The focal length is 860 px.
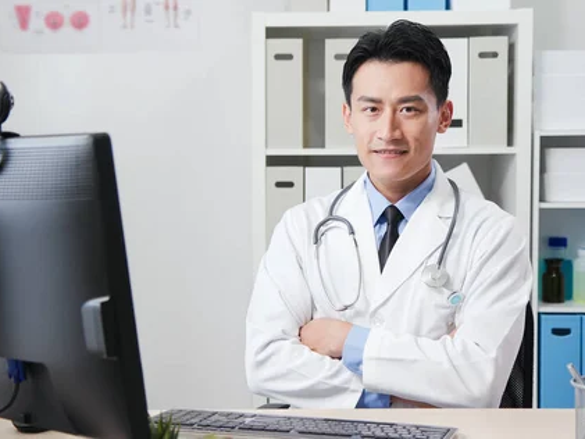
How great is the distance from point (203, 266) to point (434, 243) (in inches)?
59.7

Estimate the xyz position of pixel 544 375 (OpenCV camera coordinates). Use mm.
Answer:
(793, 494, 2743)

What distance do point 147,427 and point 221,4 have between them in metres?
2.39

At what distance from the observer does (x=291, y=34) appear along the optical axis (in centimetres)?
285

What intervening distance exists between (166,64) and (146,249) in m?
0.68

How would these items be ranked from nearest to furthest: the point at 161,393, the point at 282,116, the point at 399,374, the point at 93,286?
1. the point at 93,286
2. the point at 399,374
3. the point at 282,116
4. the point at 161,393

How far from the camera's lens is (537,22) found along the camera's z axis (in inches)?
119

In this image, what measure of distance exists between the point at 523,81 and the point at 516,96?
0.17 feet

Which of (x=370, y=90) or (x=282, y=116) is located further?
(x=282, y=116)

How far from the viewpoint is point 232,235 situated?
3131mm

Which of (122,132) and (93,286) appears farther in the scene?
(122,132)

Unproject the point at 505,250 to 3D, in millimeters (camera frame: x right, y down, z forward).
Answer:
(428, 63, 1750)

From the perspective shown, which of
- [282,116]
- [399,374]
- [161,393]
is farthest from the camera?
[161,393]

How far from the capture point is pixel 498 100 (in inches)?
105

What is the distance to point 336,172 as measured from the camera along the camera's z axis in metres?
2.70

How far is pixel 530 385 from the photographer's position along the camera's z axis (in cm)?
174

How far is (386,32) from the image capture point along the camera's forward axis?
180 cm

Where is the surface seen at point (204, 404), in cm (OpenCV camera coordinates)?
(-32, 69, 317)

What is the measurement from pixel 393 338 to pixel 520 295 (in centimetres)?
28

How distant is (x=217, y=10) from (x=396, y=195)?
147 centimetres

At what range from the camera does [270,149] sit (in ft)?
8.81

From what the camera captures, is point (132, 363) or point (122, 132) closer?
point (132, 363)

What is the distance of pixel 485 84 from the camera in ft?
8.76
